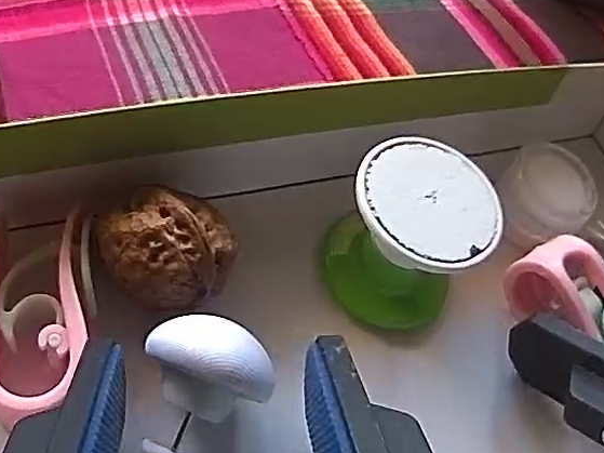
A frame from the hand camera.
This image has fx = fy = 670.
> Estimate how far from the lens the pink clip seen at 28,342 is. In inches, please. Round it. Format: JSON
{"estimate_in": 5}
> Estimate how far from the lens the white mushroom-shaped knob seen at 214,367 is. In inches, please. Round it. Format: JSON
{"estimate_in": 5}
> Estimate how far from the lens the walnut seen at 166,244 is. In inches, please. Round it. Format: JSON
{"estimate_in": 5}
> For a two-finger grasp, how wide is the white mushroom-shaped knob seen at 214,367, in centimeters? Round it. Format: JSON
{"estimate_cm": 2}
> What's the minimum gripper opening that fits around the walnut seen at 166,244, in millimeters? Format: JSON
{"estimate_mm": 25}
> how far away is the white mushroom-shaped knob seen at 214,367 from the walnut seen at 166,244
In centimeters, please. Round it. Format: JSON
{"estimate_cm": 3}
